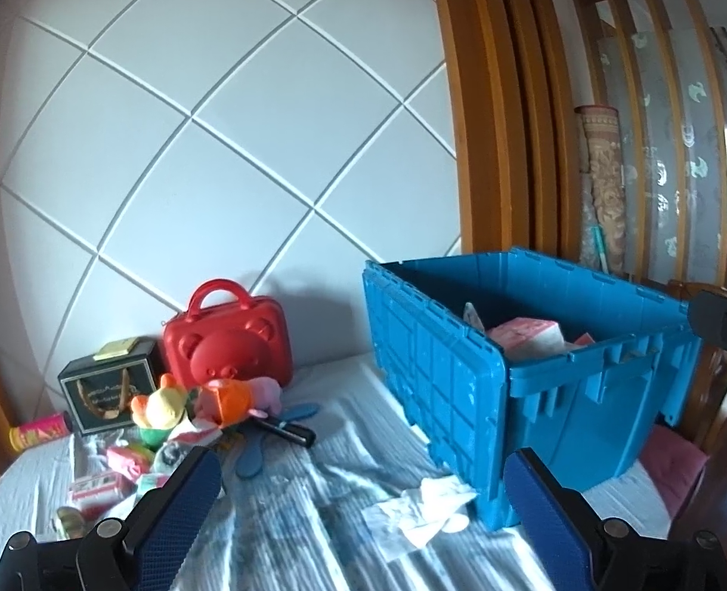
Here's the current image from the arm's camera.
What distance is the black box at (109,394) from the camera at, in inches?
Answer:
Its depth is about 28.2 inches.
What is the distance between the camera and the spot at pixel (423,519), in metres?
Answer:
It's roughly 0.453 metres from the lens.
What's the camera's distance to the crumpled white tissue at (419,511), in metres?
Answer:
Approximately 0.470 metres.
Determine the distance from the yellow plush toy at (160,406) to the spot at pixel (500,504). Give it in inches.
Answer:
It's about 22.7 inches.
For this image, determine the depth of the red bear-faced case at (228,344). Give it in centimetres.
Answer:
Approximately 77.8 centimetres.
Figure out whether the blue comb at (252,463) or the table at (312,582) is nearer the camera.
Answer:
The table is closer.
